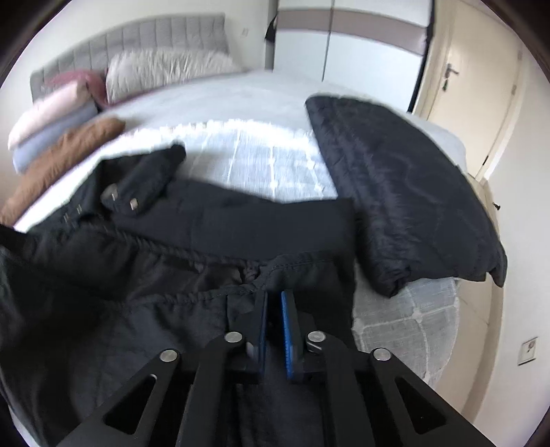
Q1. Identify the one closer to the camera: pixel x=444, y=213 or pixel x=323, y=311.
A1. Out of pixel x=444, y=213 and pixel x=323, y=311, closest to the camera is pixel x=323, y=311.

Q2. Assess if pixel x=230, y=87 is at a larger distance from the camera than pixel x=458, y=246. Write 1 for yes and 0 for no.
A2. 1

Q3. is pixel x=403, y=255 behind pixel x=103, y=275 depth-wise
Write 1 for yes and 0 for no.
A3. 1

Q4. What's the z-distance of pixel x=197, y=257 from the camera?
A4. In this image, the depth of pixel x=197, y=257 is roughly 7.1 inches.

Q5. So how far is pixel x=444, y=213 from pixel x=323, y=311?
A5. The real-world distance between pixel x=444, y=213 and pixel x=323, y=311 is approximately 7.6 inches.

